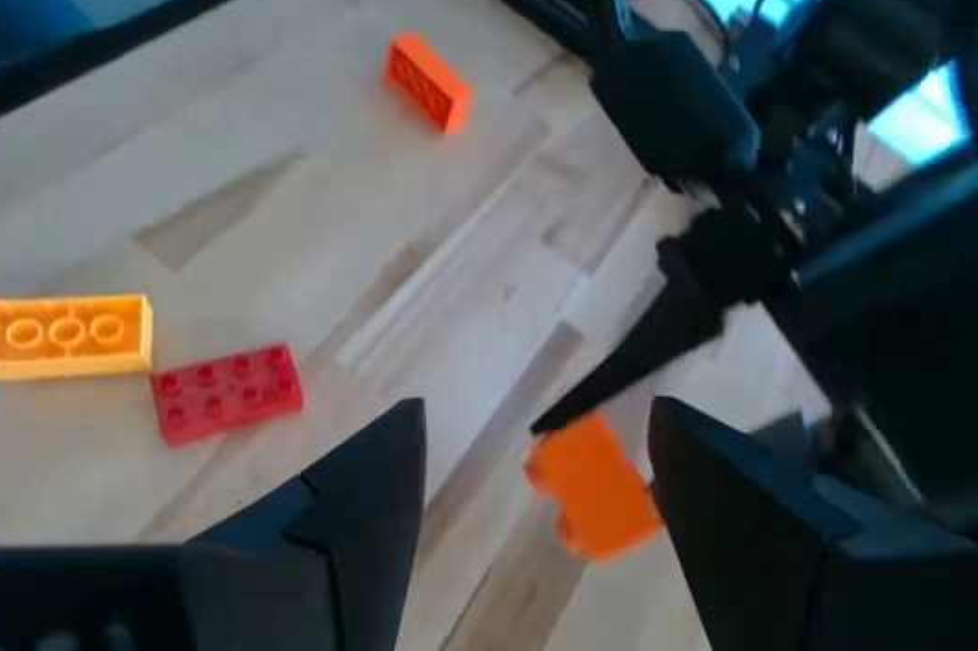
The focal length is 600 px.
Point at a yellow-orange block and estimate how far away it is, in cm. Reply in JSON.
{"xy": [74, 336], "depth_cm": 27.6}
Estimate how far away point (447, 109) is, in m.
0.400
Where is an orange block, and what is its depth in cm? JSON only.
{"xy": [427, 80], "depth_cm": 40.0}
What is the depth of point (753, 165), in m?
0.158
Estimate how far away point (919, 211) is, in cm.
14.3
